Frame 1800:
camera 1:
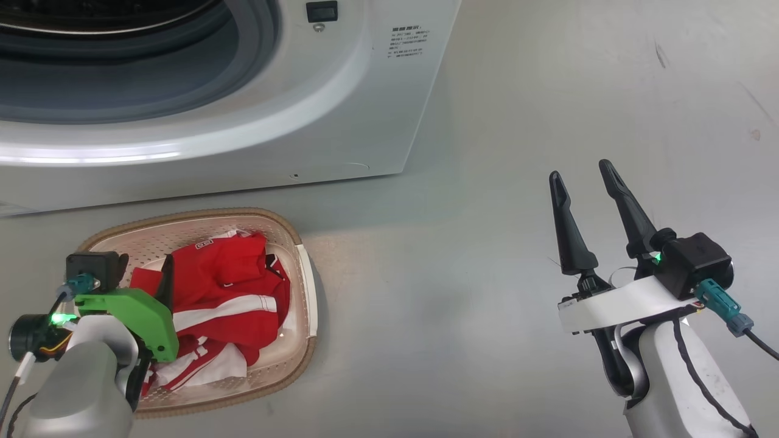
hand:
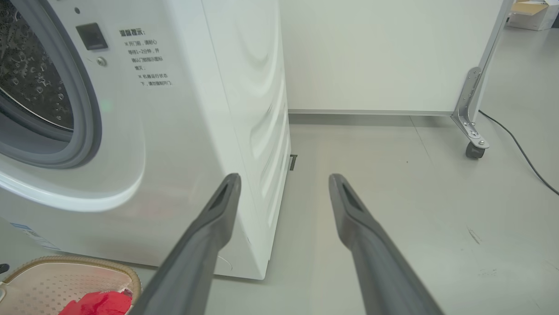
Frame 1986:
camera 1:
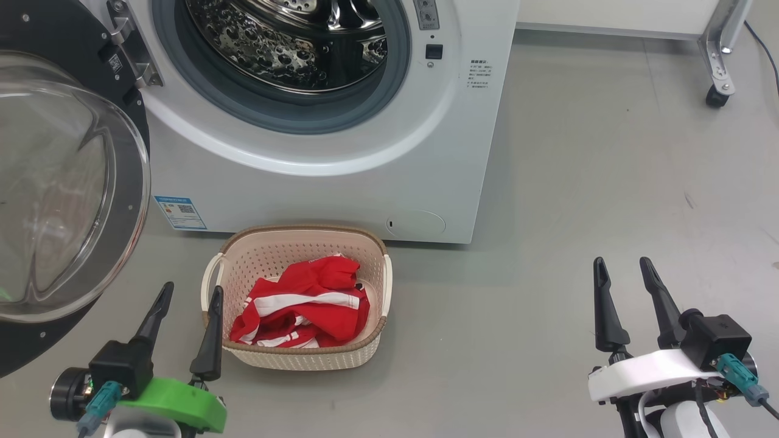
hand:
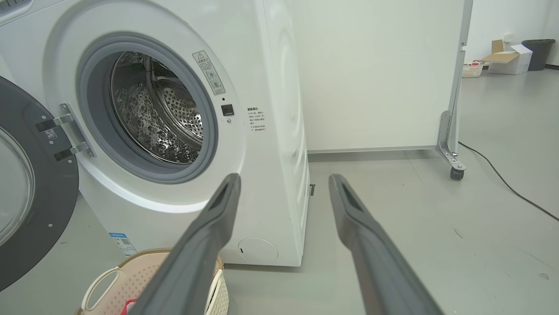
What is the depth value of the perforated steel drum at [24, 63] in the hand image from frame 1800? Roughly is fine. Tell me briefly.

43 cm from the camera.

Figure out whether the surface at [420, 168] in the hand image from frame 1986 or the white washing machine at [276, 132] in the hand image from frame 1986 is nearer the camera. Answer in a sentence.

It looks like the white washing machine at [276, 132] in the hand image from frame 1986 is nearer.

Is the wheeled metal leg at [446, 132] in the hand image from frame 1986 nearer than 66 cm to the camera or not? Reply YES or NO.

NO

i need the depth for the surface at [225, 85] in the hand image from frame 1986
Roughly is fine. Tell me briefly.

Approximately 42 cm.

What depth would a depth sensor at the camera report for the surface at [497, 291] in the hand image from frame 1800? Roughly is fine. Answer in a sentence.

The camera is 41 cm from the surface at [497, 291] in the hand image from frame 1800.

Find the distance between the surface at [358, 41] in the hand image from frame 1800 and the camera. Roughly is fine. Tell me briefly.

Roughly 71 cm.

